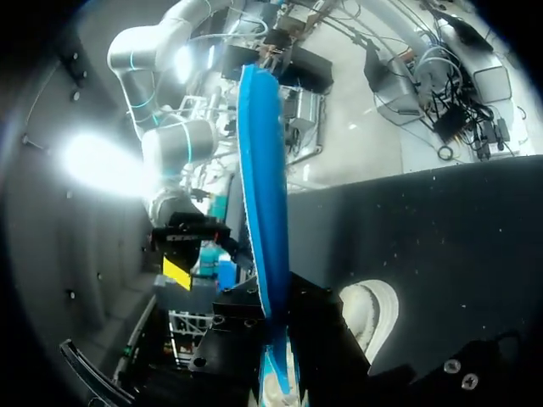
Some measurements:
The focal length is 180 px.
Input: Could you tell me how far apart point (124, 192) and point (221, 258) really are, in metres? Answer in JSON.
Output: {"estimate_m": 3.523}
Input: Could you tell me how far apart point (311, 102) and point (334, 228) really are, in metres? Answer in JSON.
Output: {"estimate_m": 1.834}
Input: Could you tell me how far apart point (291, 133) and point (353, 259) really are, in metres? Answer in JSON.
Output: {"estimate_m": 2.096}
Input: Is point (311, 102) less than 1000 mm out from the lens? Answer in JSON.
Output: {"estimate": false}
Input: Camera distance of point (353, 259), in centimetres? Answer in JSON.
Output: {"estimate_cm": 24.4}
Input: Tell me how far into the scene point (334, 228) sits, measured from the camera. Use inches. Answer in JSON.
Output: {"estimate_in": 11.8}
